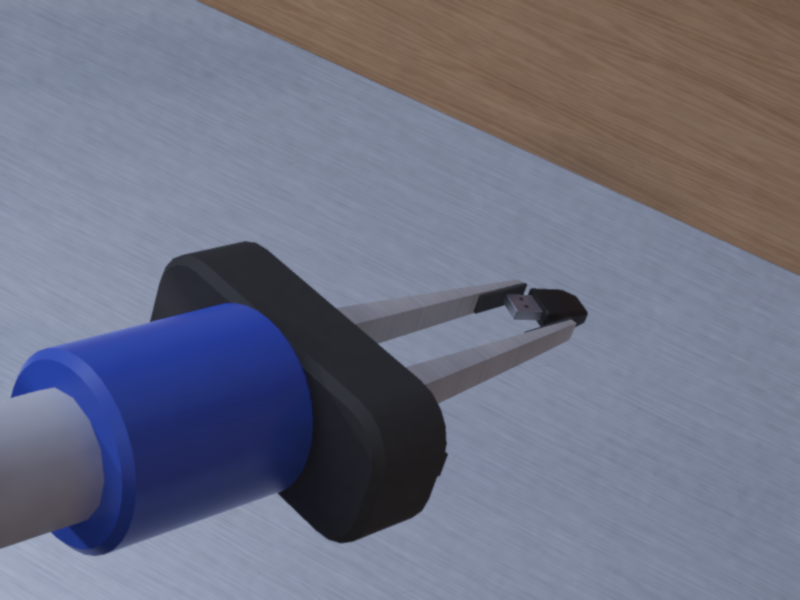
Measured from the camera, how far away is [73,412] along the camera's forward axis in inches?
20.31

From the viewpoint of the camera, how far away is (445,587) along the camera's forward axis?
2.873 feet

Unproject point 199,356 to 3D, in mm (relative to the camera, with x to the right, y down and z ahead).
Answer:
(-63, 18, 538)

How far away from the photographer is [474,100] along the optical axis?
1.811 metres

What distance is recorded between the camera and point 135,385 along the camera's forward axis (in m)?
0.517

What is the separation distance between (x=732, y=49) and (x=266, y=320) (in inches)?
54.14

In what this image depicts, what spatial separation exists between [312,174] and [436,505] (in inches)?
8.90

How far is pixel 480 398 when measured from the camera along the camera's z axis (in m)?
0.933

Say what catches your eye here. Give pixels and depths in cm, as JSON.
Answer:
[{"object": "USB stick", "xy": [546, 306], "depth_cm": 68.4}]

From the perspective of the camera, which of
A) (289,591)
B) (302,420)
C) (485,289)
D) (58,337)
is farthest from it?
(58,337)

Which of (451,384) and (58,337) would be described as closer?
(451,384)

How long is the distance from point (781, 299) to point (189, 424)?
0.526 m

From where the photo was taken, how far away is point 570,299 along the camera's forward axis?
0.695 meters

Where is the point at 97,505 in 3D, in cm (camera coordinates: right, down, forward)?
(-9.3, 6.3, 52.1)

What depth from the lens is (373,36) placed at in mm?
1856

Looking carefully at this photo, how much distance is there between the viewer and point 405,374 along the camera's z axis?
1.870 ft

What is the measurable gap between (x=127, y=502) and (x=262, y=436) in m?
0.053

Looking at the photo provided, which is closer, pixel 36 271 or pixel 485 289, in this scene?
pixel 485 289
